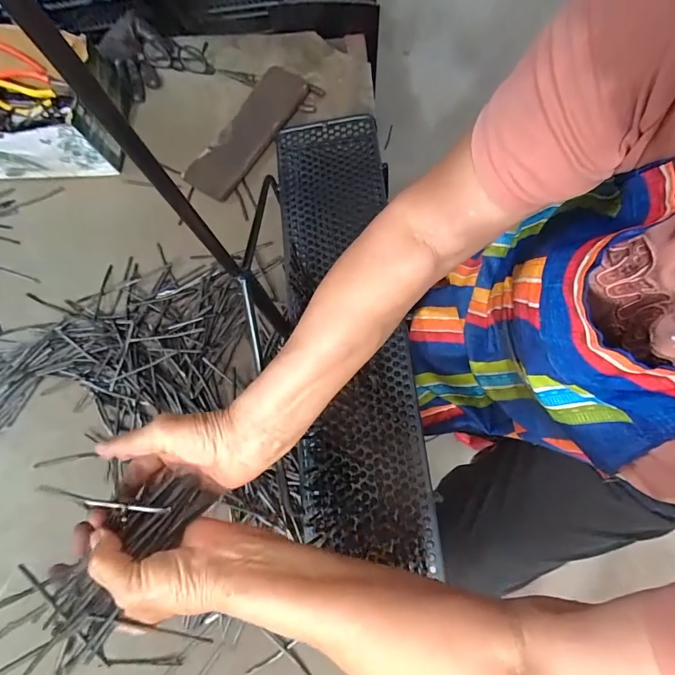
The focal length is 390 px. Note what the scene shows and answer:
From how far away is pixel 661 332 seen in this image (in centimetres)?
22.7

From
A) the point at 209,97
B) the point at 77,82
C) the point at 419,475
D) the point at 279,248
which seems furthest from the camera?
the point at 209,97

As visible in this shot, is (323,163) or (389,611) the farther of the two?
(323,163)

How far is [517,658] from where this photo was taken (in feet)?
0.747

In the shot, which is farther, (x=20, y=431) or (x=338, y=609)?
(x=20, y=431)

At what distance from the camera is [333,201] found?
0.537 m

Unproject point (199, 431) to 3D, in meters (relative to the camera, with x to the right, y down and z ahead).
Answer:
(-0.107, 0.073, 0.308)

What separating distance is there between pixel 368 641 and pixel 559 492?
0.315m

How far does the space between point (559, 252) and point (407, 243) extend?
0.109m

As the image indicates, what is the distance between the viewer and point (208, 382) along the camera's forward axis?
549 millimetres

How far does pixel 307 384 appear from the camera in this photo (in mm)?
314

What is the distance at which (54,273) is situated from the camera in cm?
64.0

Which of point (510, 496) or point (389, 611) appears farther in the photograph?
point (510, 496)

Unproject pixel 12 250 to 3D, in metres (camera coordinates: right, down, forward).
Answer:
(-0.521, -0.140, 0.657)

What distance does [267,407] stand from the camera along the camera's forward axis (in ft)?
1.016

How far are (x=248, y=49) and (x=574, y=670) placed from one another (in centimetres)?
94.1

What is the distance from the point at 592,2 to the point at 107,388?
24.17 inches

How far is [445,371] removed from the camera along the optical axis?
564 millimetres

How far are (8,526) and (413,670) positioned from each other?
1.793 ft

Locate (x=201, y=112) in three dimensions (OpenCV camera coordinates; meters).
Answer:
(-0.239, -0.395, 0.712)

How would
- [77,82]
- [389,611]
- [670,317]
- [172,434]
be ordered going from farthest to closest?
[172,434] > [389,611] > [670,317] > [77,82]

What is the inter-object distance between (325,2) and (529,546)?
879 millimetres

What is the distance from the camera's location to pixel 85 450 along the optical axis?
542mm
